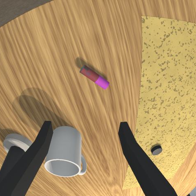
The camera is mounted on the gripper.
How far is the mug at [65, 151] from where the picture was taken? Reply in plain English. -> 21.3 centimeters from the camera.
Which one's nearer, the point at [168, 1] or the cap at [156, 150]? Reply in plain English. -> The point at [168, 1] is closer to the camera.
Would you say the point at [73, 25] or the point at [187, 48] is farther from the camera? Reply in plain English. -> The point at [187, 48], I'd say.
